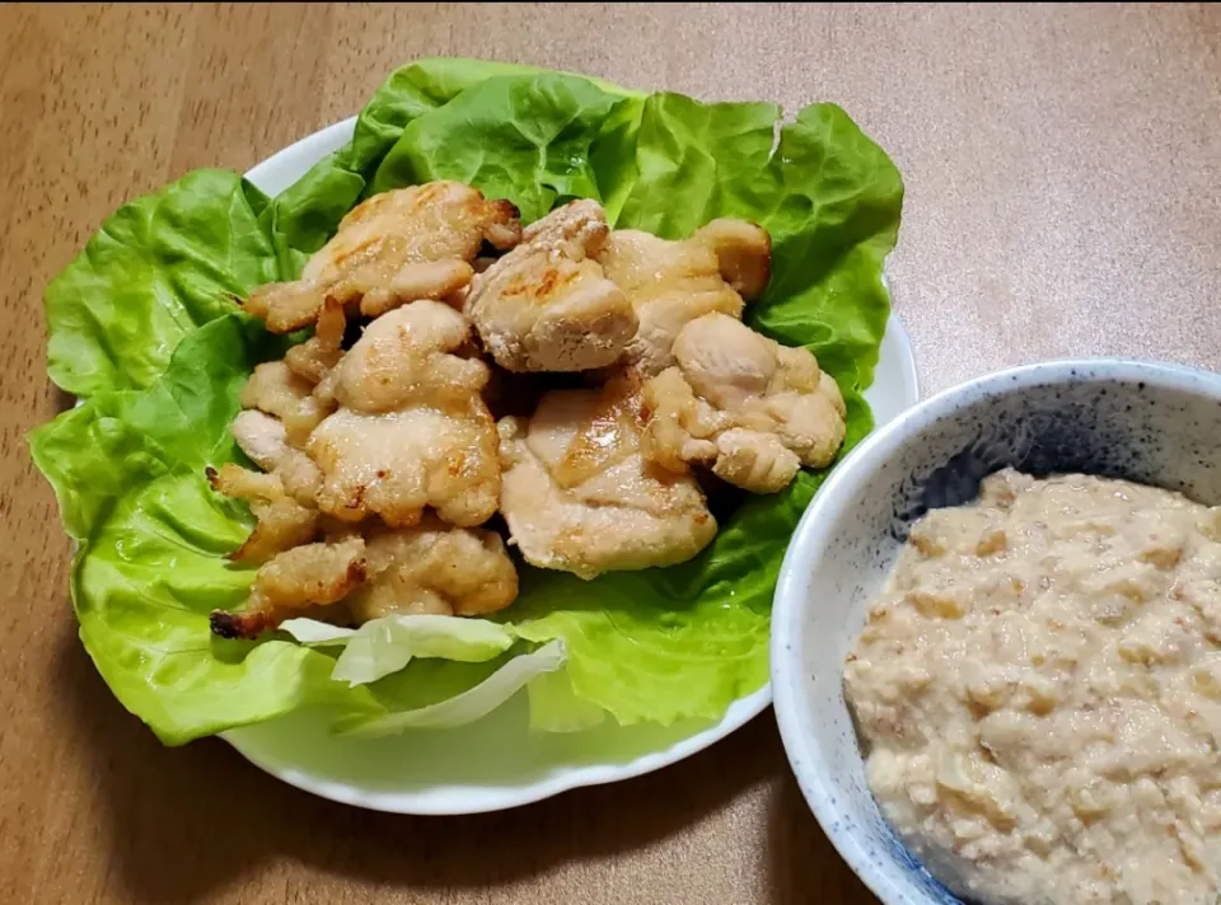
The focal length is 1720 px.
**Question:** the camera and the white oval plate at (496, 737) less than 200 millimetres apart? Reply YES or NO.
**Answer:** NO

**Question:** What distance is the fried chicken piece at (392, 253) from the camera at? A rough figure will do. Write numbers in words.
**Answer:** five hundred seven millimetres

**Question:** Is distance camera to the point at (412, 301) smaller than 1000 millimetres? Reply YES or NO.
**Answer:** YES

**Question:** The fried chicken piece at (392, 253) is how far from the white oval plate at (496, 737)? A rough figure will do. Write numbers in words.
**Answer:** one hundred forty-five millimetres

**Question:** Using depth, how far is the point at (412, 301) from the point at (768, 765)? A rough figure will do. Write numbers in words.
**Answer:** one hundred sixty-six millimetres

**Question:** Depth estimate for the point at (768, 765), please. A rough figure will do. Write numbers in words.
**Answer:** four hundred seventy-five millimetres

